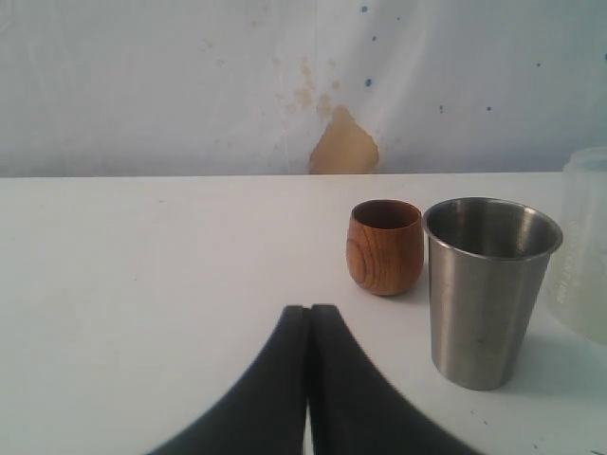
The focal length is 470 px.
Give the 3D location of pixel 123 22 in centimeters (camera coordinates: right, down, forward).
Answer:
(-25.2, -26.0, 66.5)

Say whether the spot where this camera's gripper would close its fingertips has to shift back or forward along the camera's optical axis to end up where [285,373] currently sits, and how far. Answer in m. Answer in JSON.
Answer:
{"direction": "back", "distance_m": 0.037}

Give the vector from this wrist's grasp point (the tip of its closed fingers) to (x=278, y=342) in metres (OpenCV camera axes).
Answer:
(-0.006, -0.005, -0.026)

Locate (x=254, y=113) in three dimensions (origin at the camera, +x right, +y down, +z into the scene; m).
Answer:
(-0.073, -0.144, 0.716)

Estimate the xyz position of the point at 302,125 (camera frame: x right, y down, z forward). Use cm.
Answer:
(0.0, -12.6, 72.2)

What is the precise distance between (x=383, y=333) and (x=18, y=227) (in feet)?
1.563

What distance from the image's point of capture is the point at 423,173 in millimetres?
717

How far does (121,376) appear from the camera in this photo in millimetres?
365

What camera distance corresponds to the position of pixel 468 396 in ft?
1.110

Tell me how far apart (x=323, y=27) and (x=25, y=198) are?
0.490m

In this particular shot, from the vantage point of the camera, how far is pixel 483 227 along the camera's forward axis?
355mm

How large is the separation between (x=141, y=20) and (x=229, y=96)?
15.7cm

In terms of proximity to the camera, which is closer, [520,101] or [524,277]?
[524,277]

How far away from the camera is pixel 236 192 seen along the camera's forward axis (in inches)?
26.53

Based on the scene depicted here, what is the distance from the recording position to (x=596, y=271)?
36.6cm

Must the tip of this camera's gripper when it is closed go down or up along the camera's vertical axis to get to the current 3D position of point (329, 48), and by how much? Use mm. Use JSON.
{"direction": "up", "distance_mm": 258}

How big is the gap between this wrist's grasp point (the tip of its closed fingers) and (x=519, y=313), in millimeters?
241

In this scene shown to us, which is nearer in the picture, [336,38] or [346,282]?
[346,282]

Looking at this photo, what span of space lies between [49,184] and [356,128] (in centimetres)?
47.8

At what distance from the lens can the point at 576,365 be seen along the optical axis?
0.365 meters

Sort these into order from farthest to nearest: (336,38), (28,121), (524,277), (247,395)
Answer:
1. (28,121)
2. (336,38)
3. (524,277)
4. (247,395)

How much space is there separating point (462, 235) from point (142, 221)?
1.337 feet

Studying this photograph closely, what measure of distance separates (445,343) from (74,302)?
341 millimetres

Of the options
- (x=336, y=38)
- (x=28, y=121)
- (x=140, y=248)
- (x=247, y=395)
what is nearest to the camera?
(x=247, y=395)

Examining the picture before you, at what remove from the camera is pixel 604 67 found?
0.667 m

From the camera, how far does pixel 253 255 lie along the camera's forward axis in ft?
1.700
